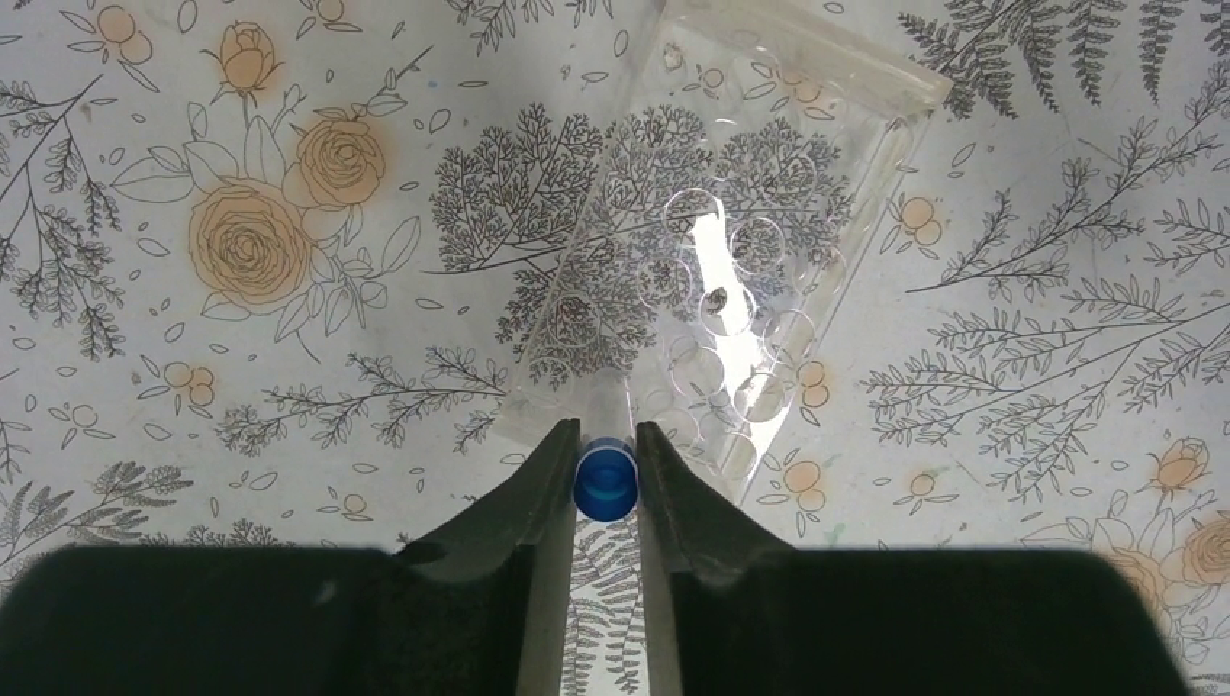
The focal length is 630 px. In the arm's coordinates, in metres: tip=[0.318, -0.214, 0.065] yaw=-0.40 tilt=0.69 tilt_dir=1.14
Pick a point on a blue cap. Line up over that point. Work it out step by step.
Blue cap: at (604, 492)
Where the gripper would land: (609, 433)
Offset right in the picture ~ -0.002 m
Offset up in the picture ~ -0.004 m
Picture right, in the arm's axes = (cos(yaw), sin(yaw)) = (cos(-0.40), sin(-0.40)) = (0.921, -0.389)
Picture up, in the arm's axes = (-sin(yaw), cos(yaw)) = (0.389, 0.921)
Move = offset right * picture right + offset up * picture up = -0.002 * (0.921, -0.389) + (-0.004) * (0.389, 0.921) = (-0.003, -0.003) m
Target = tip + move = (0.318, -0.214) + (-0.003, -0.003) = (0.315, -0.217) m
Length of the move = sqrt((-0.003)**2 + (-0.003)**2) = 0.004 m
Lined up to begin with (within 0.02 m)? 0.004 < 0.02, so yes
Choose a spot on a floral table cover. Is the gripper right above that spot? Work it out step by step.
Floral table cover: at (267, 151)
Where the gripper would land: (609, 433)
Offset right in the picture ~ -0.106 m
Offset up in the picture ~ 0.071 m
Picture right, in the arm's axes = (cos(yaw), sin(yaw)) = (cos(-0.40), sin(-0.40)) = (0.921, -0.389)
Picture up, in the arm's axes = (-sin(yaw), cos(yaw)) = (0.389, 0.921)
Move = offset right * picture right + offset up * picture up = -0.106 * (0.921, -0.389) + 0.071 * (0.389, 0.921) = (-0.070, 0.107) m
Target = tip + move = (0.318, -0.214) + (-0.070, 0.107) = (0.248, -0.107) m
Length of the move = sqrt((-0.070)**2 + 0.107**2) = 0.128 m
Lined up (within 0.02 m)? 0.128 >= 0.02, so no
